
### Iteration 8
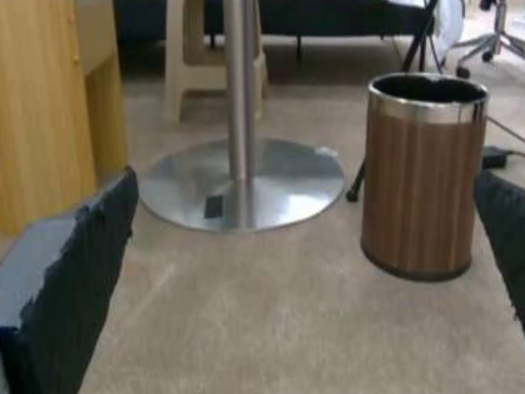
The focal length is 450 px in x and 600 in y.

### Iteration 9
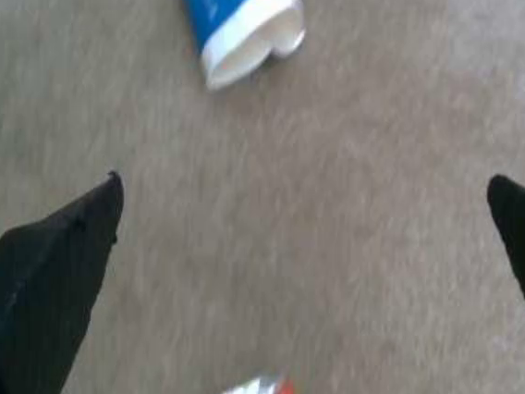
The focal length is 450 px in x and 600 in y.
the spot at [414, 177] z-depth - 40.0 centimeters.
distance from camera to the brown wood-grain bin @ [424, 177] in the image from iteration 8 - 77.1 centimeters.
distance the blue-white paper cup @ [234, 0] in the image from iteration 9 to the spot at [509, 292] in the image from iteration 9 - 29.4 centimeters.
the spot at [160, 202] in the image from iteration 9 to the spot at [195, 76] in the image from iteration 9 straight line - 10.1 centimeters.
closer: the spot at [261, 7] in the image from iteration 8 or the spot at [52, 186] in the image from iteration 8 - The spot at [52, 186] in the image from iteration 8.
